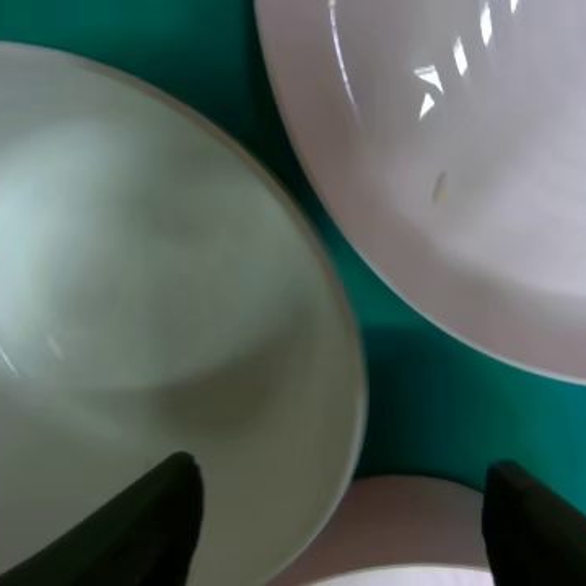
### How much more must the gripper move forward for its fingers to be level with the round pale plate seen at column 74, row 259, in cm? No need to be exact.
6

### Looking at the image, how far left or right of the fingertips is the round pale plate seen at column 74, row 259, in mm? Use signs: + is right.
-70

